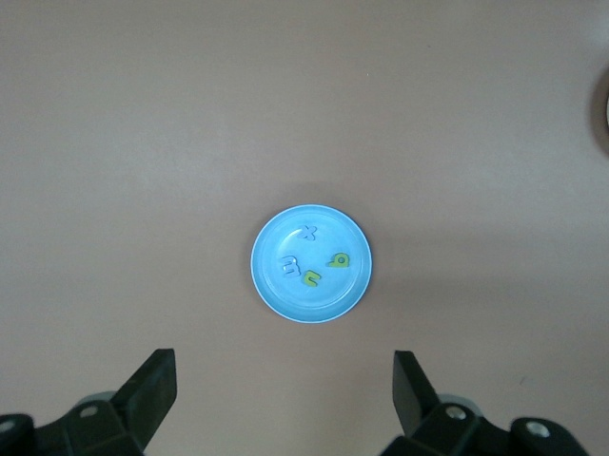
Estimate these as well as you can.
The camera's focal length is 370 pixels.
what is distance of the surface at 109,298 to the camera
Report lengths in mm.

643 millimeters.

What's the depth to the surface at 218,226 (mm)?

630 millimeters.

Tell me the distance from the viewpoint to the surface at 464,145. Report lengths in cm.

61.6 centimeters.

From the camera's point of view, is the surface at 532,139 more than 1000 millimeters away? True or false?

False.

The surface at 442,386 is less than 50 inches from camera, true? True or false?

True.

